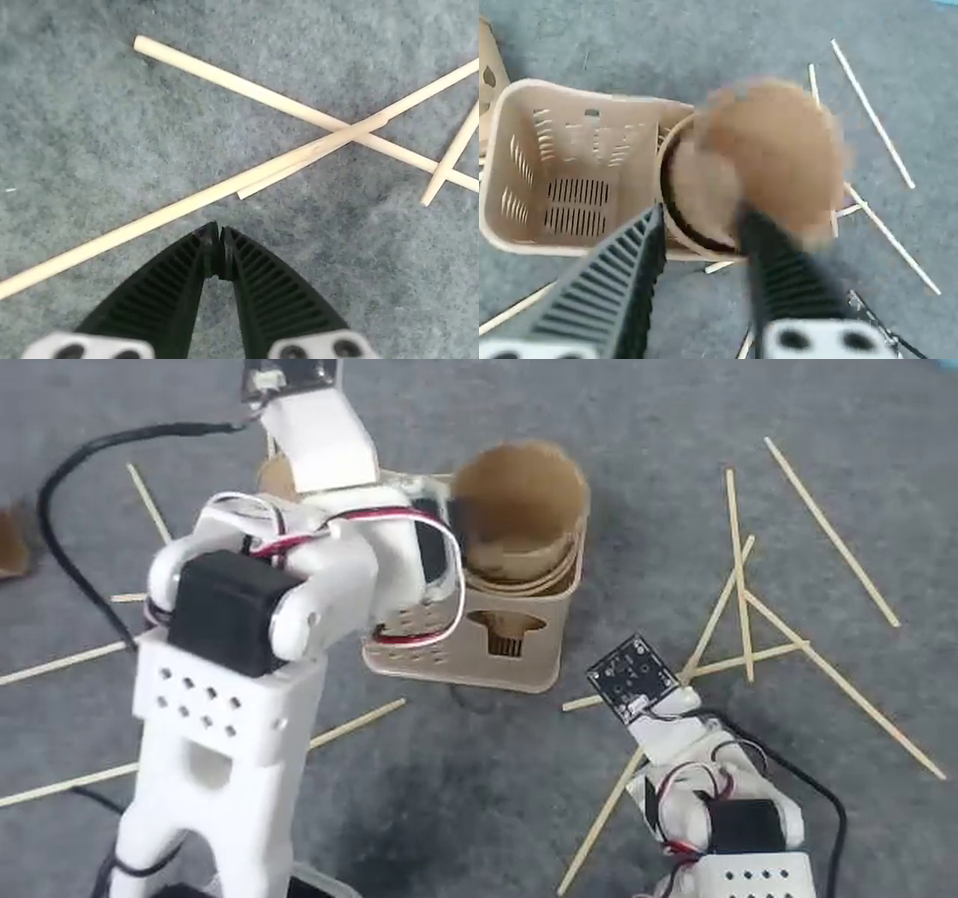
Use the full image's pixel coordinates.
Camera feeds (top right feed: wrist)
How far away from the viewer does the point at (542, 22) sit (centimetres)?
36 cm
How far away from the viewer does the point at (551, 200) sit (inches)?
12 in
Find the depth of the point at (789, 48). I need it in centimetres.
45 cm
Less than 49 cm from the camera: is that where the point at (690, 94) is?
Yes
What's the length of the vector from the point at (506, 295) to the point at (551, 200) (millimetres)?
77 mm
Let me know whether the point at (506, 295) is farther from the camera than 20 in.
No
